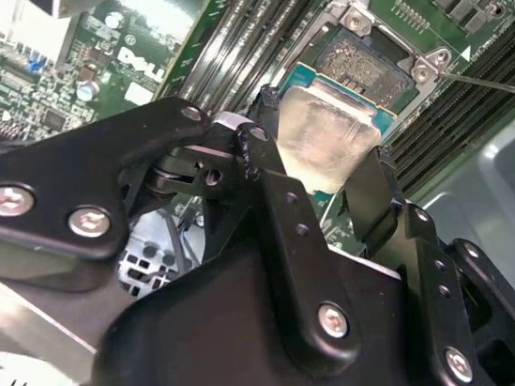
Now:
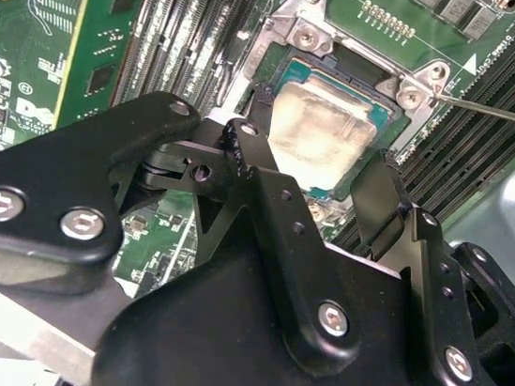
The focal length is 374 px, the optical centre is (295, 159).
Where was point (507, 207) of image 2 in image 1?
[485, 167]
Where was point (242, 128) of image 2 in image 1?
moved
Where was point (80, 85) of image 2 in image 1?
[194, 37]
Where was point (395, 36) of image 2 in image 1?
[415, 26]
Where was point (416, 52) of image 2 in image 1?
[429, 40]
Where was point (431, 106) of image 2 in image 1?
[435, 81]
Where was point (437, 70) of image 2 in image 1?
[442, 55]
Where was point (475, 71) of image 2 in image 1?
[469, 58]
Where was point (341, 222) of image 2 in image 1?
hidden
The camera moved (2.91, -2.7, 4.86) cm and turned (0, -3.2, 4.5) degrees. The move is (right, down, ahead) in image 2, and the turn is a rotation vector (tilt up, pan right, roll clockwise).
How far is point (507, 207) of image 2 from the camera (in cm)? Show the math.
Match in image 1: (485, 167)
Lens distortion: small
With the camera's turn undone = (485, 167) rotated by (0, 3.2, -4.5) degrees = (512, 151)
Disparity in y = 151 - 207 = -56 px
Pixels from centre = 151 - 159 = -8 px
Depth = (focal length * move down - pixels from centre * move ahead) / disparity = (374 * (-2.7) - (-8) * 4.86) / (-56) = (-1009.8 - (-38.88)) / (-56) = -970.92 / (-56) = 17.3 cm
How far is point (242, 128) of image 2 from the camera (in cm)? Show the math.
Match in image 1: it moved, so can't triangulate
Estimated depth ≈ 11.2 cm
